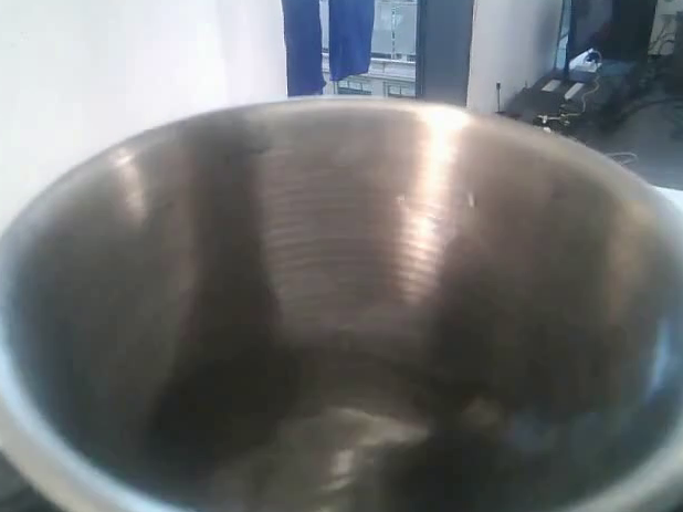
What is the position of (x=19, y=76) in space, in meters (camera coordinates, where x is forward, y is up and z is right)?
(0.447, 0.149, -0.267)

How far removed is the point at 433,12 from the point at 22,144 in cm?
162.0

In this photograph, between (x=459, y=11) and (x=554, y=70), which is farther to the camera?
(x=554, y=70)

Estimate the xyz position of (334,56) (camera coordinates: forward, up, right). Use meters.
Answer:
(1.416, 0.525, -0.019)

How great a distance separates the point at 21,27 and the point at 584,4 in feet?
7.552

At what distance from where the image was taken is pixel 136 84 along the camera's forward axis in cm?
53.5

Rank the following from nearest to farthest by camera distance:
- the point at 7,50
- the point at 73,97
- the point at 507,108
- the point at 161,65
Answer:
the point at 7,50 < the point at 73,97 < the point at 161,65 < the point at 507,108

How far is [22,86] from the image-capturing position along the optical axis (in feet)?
1.480

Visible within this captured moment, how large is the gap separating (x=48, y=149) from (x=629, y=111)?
6.861ft

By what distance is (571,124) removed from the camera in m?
1.955

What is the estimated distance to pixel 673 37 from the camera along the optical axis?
2094mm

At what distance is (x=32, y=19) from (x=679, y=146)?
1907 mm

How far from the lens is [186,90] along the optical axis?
581 mm

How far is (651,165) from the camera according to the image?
1.688 m

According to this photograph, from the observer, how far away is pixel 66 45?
0.472m

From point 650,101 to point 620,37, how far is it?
30.3 centimetres

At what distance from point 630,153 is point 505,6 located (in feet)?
2.180

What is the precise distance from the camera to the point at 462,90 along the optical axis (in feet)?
6.125

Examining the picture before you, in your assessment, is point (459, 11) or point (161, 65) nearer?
point (161, 65)

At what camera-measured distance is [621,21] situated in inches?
84.72

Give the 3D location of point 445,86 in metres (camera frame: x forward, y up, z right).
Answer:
(1.890, 0.593, 0.366)

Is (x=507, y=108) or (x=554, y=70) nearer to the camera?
(x=507, y=108)

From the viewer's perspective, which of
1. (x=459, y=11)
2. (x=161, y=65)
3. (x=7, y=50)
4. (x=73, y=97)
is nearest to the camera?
(x=7, y=50)
